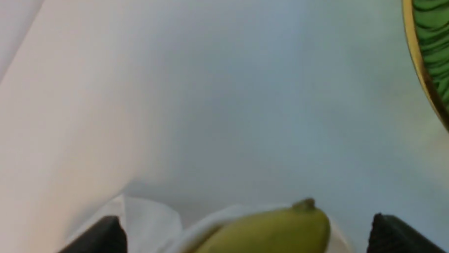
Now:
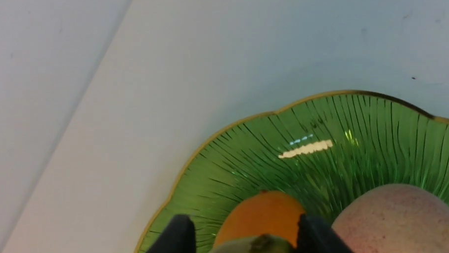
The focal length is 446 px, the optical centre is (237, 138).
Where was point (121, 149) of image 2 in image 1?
out of view
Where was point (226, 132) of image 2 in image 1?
out of view
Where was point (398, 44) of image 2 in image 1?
out of view
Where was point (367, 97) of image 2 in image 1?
out of view
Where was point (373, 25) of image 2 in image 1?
out of view
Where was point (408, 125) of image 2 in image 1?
out of view
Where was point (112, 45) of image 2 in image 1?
out of view
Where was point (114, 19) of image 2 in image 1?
out of view
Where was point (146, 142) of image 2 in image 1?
out of view
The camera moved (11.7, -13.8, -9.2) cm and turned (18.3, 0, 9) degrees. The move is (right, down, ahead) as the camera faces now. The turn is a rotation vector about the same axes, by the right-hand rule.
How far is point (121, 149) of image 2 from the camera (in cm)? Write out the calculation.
Same point in image 1: out of view, so can't triangulate
Estimated depth ~ 35.0 cm
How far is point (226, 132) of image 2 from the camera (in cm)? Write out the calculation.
Same point in image 1: out of view, so can't triangulate
Estimated depth ~ 28.3 cm
